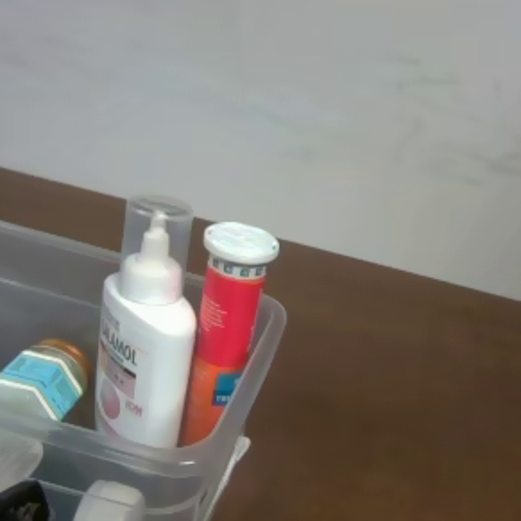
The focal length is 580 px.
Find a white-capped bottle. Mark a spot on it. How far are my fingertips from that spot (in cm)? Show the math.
Where the fingertips would meet: pixel (328, 514), depth ≈ 9.5 cm
White-capped bottle: pixel (149, 317), depth ≈ 26.7 cm
Forward = object depth - fingertip depth = 26.7 - 9.5 = 17.2 cm
Right of the fingertips ≈ -8.3 cm
Down from the fingertips ≈ -2.7 cm
Distance = sqrt(forward^2 + right^2 + down^2) = sqrt(17.2^2 + (-8.3)^2 + (-2.7)^2) = 19.3 cm
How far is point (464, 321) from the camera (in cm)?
55.5
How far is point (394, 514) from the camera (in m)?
0.327
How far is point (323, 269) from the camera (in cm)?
58.5
